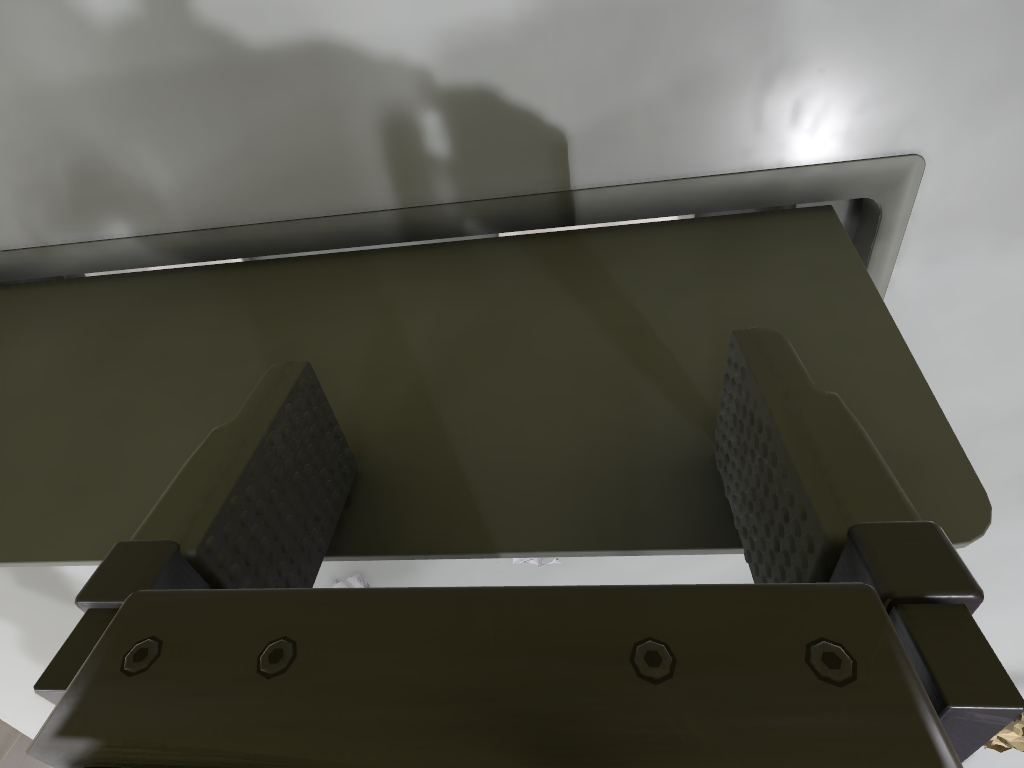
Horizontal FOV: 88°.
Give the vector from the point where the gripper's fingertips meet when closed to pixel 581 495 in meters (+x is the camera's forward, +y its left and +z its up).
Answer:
(0.004, -0.016, -0.023)

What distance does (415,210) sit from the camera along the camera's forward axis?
0.196 metres

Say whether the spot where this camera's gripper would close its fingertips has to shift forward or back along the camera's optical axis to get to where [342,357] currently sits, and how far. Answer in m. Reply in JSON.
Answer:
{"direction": "forward", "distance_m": 0.044}

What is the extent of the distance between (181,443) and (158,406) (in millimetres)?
21

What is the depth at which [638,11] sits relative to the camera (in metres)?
0.157

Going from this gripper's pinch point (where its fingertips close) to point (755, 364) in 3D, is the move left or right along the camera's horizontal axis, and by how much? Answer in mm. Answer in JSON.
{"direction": "right", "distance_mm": 45}

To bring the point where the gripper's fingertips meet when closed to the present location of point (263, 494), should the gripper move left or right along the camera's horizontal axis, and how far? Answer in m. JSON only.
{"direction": "left", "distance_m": 0.051}

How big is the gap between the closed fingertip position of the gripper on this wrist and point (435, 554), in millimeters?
42

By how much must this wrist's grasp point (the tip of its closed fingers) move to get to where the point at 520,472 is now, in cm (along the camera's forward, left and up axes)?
(1.0, 0.0, -1.8)

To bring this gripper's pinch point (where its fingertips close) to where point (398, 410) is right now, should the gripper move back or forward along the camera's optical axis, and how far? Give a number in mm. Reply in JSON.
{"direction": "forward", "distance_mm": 28}

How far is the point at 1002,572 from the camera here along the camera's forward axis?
0.296 m

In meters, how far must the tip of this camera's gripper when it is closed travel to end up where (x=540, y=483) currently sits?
0.022

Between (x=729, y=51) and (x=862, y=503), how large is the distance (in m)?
0.147

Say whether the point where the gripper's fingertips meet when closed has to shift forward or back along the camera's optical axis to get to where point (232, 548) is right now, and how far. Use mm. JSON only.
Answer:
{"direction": "back", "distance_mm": 36}

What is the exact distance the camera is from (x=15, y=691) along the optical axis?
0.491 m

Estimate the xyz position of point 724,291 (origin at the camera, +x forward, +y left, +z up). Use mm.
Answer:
(169, -67, 29)

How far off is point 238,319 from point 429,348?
77 mm

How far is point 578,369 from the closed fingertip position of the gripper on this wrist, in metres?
0.034

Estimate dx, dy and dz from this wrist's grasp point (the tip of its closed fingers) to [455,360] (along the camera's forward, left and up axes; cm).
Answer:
(3.7, 2.0, 1.3)

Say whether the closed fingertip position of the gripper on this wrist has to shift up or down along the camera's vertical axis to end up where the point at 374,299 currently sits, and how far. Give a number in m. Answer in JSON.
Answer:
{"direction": "up", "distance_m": 0.036}
